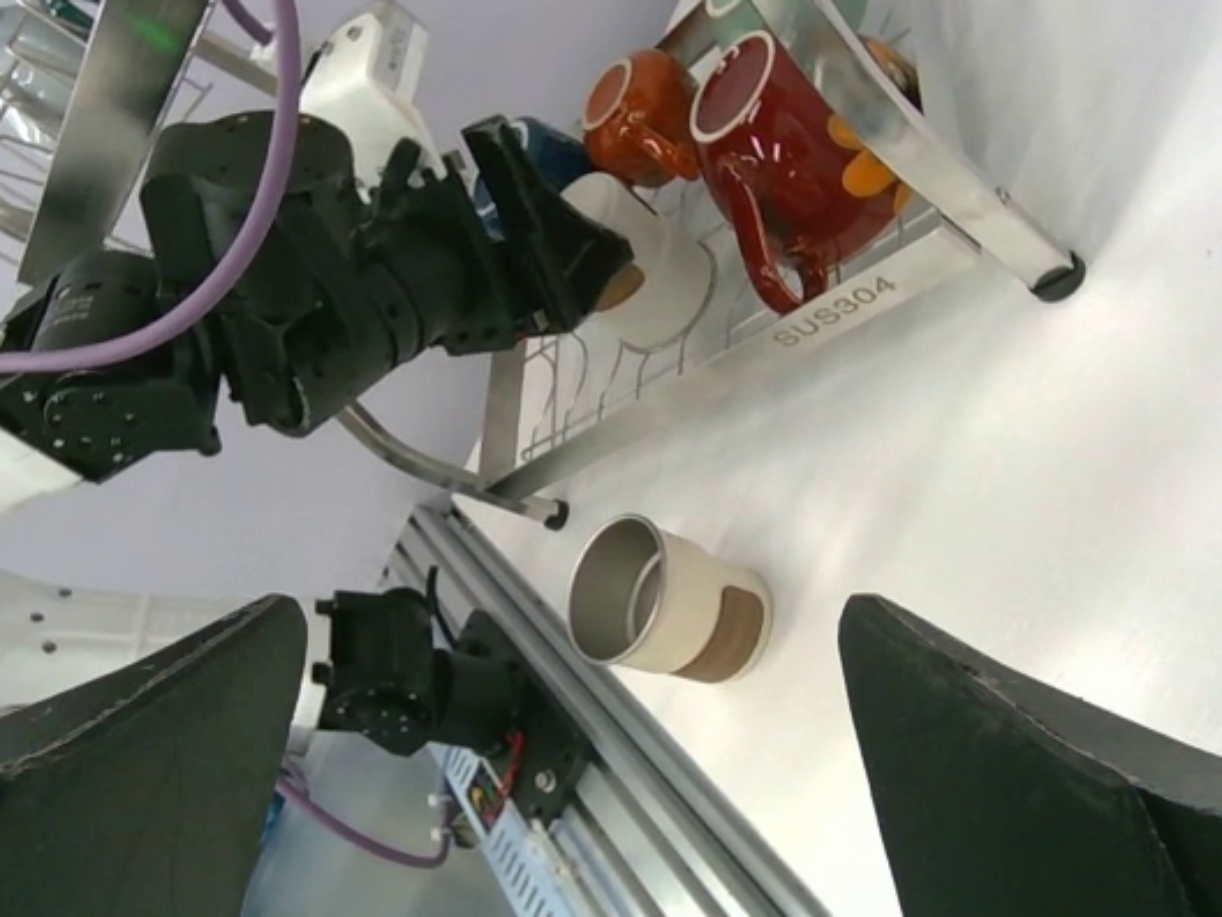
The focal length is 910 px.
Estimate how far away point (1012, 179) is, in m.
0.44
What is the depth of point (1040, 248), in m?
0.38
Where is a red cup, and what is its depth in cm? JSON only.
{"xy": [806, 195], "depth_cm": 41.1}
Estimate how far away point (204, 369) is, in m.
0.34
